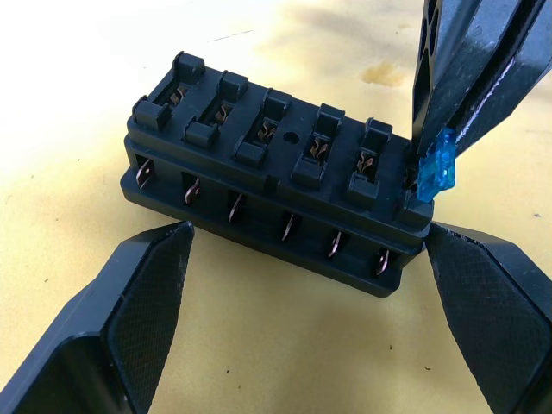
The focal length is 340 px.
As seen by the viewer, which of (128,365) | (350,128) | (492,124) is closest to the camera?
(128,365)

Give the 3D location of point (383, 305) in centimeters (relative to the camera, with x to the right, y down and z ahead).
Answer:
(3.6, 3.3, 11.3)

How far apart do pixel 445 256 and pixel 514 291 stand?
0.025 meters

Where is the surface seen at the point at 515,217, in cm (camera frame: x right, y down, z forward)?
(9.7, 0.5, 13.7)

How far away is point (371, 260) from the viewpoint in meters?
0.106

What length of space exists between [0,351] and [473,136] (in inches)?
5.52

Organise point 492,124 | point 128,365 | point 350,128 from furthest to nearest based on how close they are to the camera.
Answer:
point 350,128 > point 492,124 > point 128,365

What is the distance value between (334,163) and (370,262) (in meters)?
0.033

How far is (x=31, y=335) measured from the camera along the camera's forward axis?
95 mm

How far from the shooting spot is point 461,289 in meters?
0.081

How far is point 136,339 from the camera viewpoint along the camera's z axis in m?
0.065

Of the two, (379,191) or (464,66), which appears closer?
(464,66)

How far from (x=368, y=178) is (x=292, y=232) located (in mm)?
29

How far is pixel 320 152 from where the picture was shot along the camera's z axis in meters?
0.105

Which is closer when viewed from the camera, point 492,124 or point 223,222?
point 492,124

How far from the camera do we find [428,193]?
0.088m

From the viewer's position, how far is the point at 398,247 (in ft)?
0.318

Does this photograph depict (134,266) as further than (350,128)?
No

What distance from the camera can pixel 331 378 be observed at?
98 millimetres

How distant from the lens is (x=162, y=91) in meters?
0.104

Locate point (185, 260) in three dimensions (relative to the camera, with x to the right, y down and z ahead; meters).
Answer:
(-0.025, 0.015, 0.092)

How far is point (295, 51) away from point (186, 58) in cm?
8.8

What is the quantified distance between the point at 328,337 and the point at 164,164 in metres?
0.074
